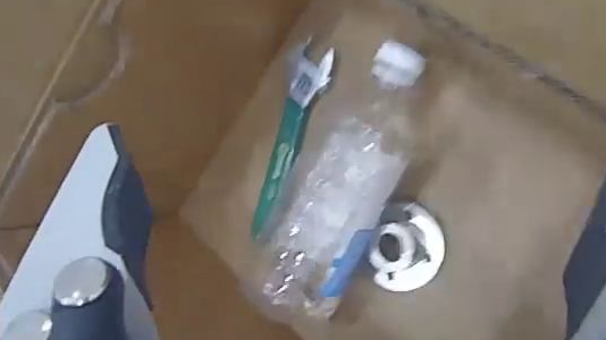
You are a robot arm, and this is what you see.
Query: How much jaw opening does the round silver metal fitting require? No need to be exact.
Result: ~5 centimetres
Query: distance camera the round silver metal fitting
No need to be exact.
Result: ~34 centimetres
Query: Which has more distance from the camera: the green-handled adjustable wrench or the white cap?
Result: The green-handled adjustable wrench
